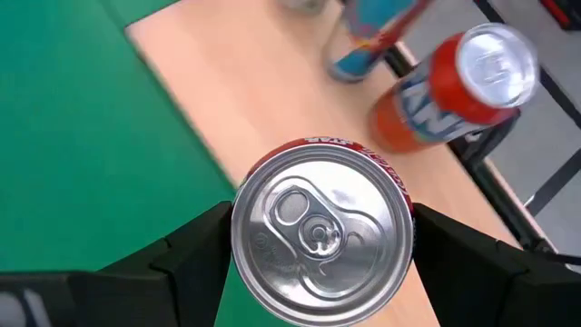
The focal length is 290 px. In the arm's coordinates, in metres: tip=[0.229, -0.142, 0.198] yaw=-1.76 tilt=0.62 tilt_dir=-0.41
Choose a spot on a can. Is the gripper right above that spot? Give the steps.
Can: pixel (323, 222)
Where the gripper would land: (323, 215)
Offset right in the picture ≈ -0.007 m
Offset up in the picture ≈ -0.003 m
Picture right, in the arm's axes = (cos(yaw), sin(yaw)) = (cos(-1.76), sin(-1.76)) = (-0.188, -0.982)
Picture up, in the arm's axes = (-sin(yaw), cos(yaw)) = (0.982, -0.188)
Move = offset right * picture right + offset up * picture up = -0.007 * (-0.188, -0.982) + (-0.003) * (0.982, -0.188) = (-0.002, 0.007) m
Goal = tip + move = (0.229, -0.142) + (-0.002, 0.007) = (0.227, -0.135) m
Distance to move = sqrt((-0.002)^2 + 0.007^2) = 0.007 m
Lined up (within 0.02 m)? 0.007 < 0.02, so yes
